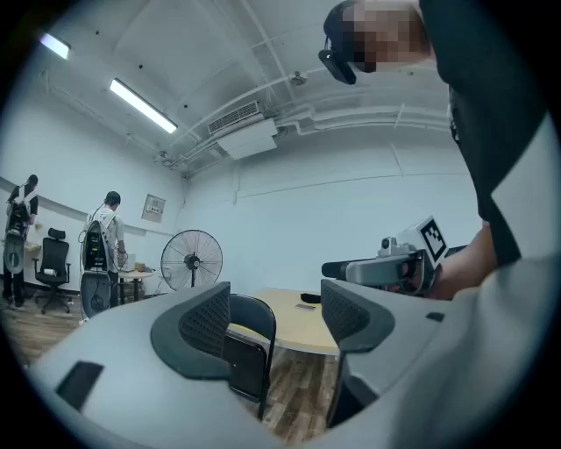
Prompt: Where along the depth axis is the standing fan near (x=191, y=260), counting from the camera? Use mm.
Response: Close to 1411 mm.

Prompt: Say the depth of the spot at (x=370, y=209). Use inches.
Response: That's 59.0 in.

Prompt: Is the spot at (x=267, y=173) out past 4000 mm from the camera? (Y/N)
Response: N.

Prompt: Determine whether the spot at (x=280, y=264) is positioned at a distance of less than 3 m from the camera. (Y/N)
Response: Y.

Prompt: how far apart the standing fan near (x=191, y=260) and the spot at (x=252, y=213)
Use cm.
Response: Around 113.3 cm, point to point.

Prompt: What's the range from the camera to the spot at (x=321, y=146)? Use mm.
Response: It's about 1982 mm away.

